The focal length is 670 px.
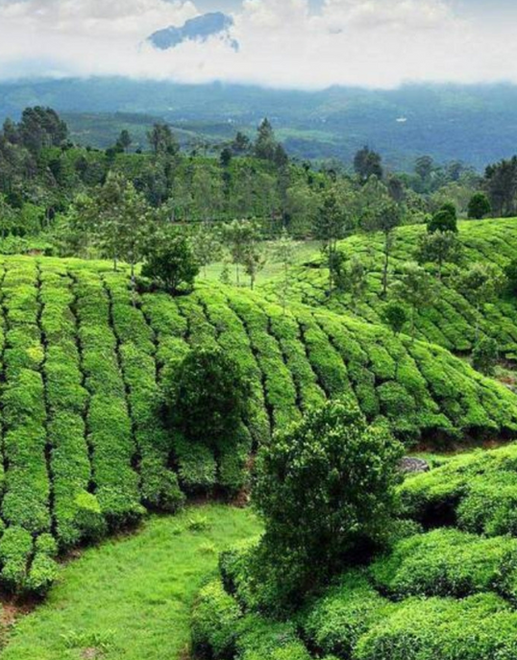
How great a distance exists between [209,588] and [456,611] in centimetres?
1420

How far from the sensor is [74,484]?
39422 millimetres

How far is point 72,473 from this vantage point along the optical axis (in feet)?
131

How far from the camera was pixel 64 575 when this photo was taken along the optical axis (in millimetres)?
34912

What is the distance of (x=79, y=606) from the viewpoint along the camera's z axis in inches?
1297

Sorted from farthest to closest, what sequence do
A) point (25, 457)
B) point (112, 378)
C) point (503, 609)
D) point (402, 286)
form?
point (402, 286) > point (112, 378) > point (25, 457) > point (503, 609)

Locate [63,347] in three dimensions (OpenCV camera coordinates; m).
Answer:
(-14.49, 1.29, 49.33)

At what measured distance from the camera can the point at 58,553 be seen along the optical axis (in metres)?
36.0

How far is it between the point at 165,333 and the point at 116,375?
729cm

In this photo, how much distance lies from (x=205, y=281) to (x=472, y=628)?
167ft

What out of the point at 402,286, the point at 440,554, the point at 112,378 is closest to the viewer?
the point at 440,554

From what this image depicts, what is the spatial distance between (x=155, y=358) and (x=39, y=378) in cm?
908

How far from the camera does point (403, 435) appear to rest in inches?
2091

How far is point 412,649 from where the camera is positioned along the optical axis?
71.2ft

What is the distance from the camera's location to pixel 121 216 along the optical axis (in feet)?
187

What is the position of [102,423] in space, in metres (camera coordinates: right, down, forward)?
(-10.33, 6.15, 44.10)

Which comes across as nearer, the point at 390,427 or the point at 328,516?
the point at 328,516

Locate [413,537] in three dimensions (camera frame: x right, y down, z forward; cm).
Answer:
(673, 901, 2962)

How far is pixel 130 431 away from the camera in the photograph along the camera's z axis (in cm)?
4427

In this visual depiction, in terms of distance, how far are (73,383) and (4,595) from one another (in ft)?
53.8

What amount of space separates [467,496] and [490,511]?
2167mm

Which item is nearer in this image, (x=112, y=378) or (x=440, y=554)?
(x=440, y=554)

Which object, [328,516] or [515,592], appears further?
[328,516]
